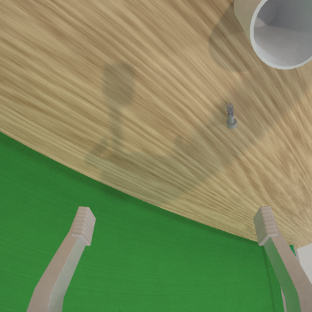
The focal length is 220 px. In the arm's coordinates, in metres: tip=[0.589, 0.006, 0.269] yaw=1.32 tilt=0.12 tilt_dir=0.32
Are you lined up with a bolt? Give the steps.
Bolt: pixel (231, 119)
Where the gripper would land: (163, 64)
Gap right in the picture ~ 0.089 m
Gap up in the picture ~ -0.080 m
Picture right, in the arm's axes = (cos(yaw), sin(yaw)) = (cos(1.32), sin(1.32)) = (0.248, 0.969)
Picture up, in the arm's axes = (-sin(yaw), cos(yaw)) = (-0.969, 0.248)
Move = gap right * picture right + gap up * picture up = 0.089 * (0.248, 0.969) + (-0.080) * (-0.969, 0.248) = (0.100, 0.066) m
Target = tip + move = (0.589, 0.006) + (0.100, 0.066) = (0.689, 0.072) m
Length of the move = sqrt(0.100**2 + 0.066**2) = 0.120 m
Lined up (within 0.02 m)? 0.120 >= 0.02, so no
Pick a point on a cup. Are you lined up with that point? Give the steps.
Cup: pixel (283, 30)
Where the gripper would land: (163, 64)
Gap right in the picture ~ 0.120 m
Gap up in the picture ~ 0.058 m
Picture right, in the arm's axes = (cos(yaw), sin(yaw)) = (cos(1.32), sin(1.32)) = (0.248, 0.969)
Picture up, in the arm's axes = (-sin(yaw), cos(yaw)) = (-0.969, 0.248)
Move = gap right * picture right + gap up * picture up = 0.120 * (0.248, 0.969) + 0.058 * (-0.969, 0.248) = (-0.026, 0.131) m
Target = tip + move = (0.589, 0.006) + (-0.026, 0.131) = (0.563, 0.137) m
Length of the move = sqrt((-0.026)**2 + 0.131**2) = 0.134 m
Lined up (within 0.02 m)? 0.134 >= 0.02, so no
